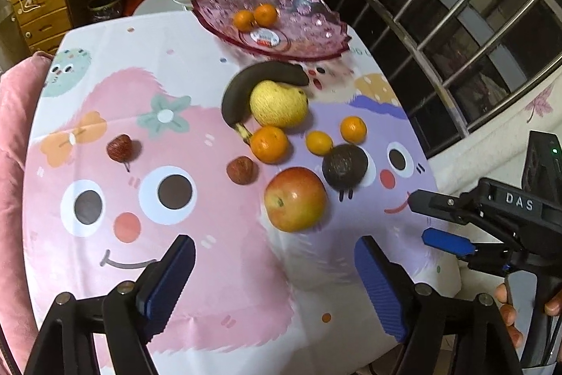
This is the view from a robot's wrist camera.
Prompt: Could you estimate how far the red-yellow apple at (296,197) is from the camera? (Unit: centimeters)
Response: 23.6cm

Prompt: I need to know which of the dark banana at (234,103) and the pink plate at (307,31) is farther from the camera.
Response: the pink plate

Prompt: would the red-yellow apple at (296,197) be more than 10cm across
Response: no

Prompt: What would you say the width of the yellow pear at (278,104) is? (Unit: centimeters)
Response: 7.1cm

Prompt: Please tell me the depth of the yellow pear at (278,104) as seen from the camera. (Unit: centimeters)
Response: 27.5cm

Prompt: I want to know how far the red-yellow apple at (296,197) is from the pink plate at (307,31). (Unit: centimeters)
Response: 35.4cm

